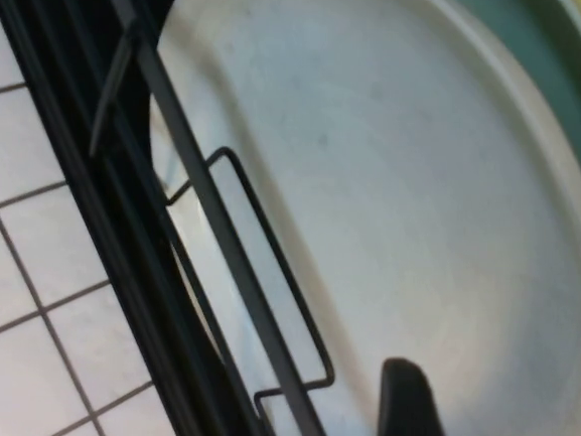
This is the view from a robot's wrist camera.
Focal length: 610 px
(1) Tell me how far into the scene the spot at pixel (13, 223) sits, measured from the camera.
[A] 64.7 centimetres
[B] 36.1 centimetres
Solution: [B]
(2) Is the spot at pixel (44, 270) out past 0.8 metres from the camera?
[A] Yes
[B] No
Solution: [B]
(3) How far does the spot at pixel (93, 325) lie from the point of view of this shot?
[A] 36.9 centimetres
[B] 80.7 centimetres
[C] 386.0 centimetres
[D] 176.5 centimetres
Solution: [A]
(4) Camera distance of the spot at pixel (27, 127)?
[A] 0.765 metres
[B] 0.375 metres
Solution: [B]
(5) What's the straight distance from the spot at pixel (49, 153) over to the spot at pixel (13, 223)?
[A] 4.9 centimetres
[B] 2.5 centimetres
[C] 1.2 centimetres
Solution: [A]
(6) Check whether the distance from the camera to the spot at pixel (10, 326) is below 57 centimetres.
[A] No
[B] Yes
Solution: [B]
